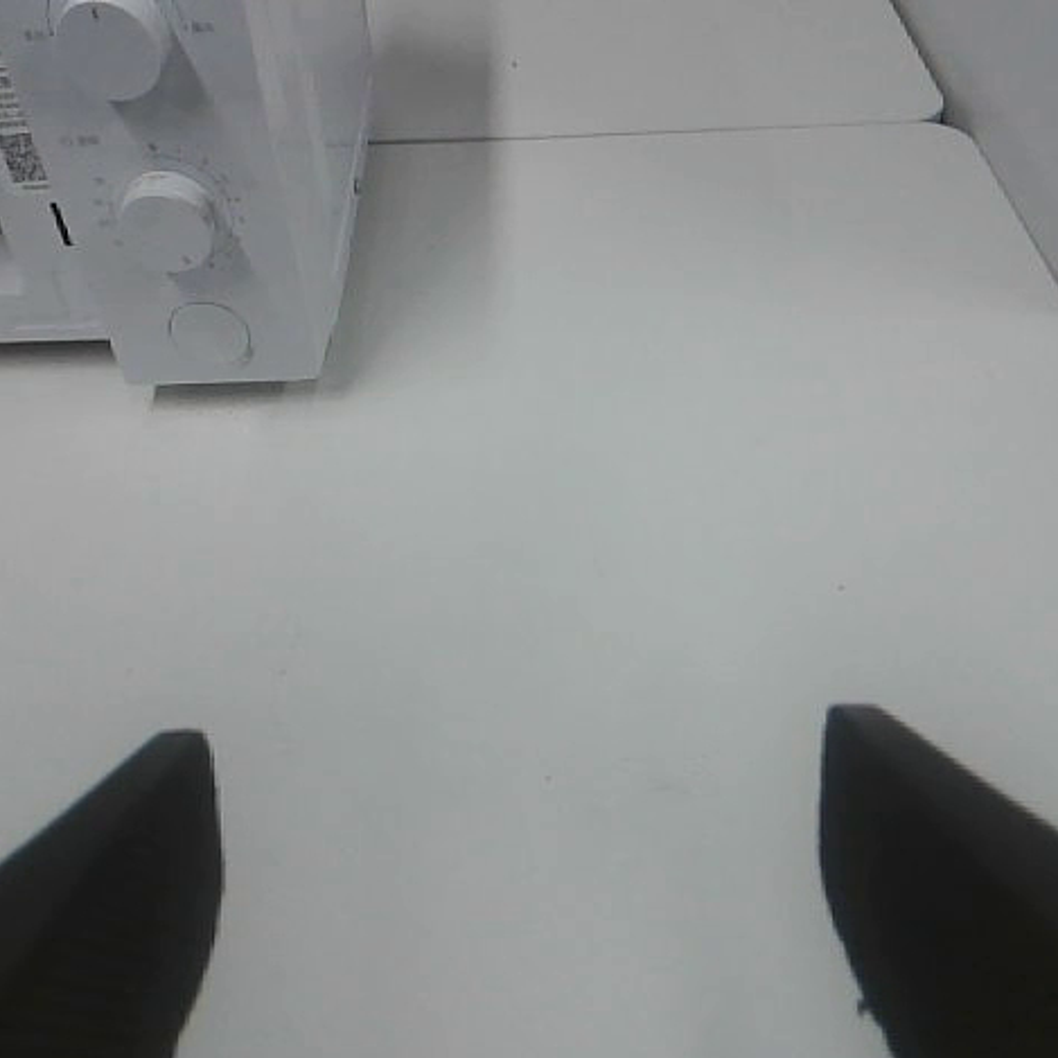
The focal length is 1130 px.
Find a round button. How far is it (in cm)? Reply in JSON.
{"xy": [213, 332], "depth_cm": 49.1}
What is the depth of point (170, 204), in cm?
42.9
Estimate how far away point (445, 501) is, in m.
0.47
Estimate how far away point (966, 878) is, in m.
0.09
